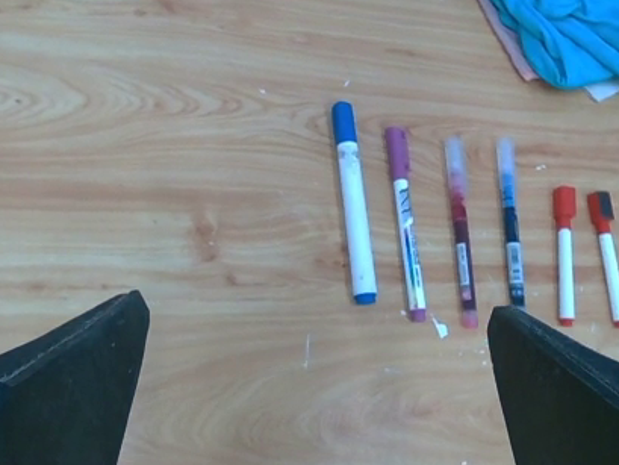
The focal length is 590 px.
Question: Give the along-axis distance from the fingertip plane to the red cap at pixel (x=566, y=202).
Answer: 22.6cm in the pointing direction.

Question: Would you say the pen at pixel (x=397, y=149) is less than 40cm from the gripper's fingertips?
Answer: yes

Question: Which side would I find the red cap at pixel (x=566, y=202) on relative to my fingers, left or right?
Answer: Right!

